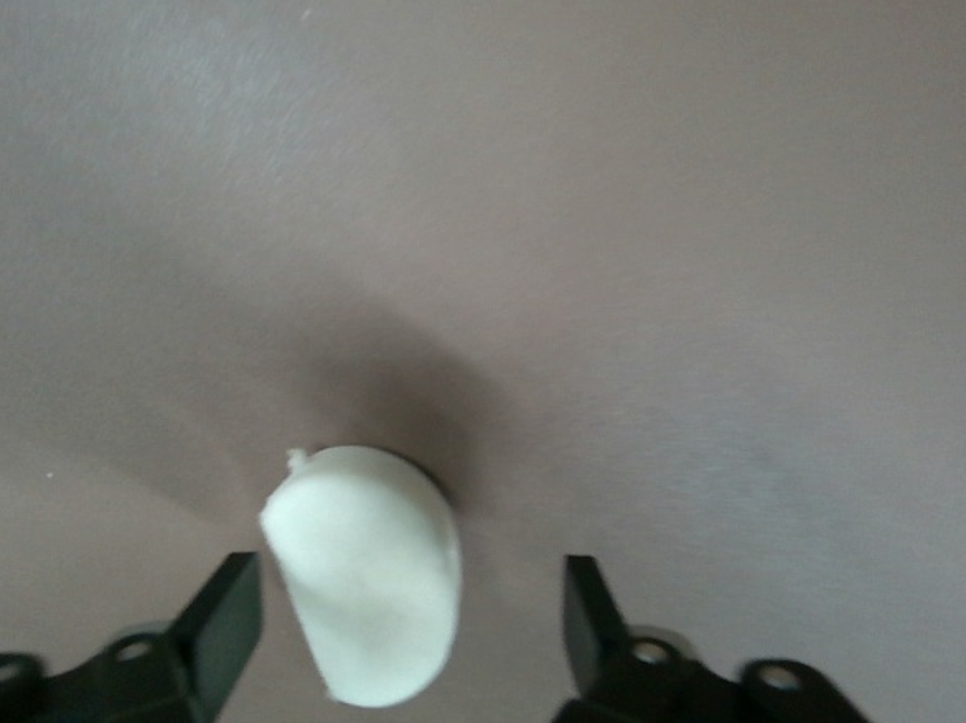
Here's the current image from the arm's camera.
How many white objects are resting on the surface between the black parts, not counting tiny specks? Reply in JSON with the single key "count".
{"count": 1}

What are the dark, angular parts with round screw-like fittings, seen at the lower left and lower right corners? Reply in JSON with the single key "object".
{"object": "gripper fingers"}

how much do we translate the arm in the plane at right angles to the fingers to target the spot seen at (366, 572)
left: 10 mm, then up: 10 mm

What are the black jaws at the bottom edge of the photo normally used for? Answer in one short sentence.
They are used to grasp and hold objects.

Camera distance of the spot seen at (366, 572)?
about 158 mm

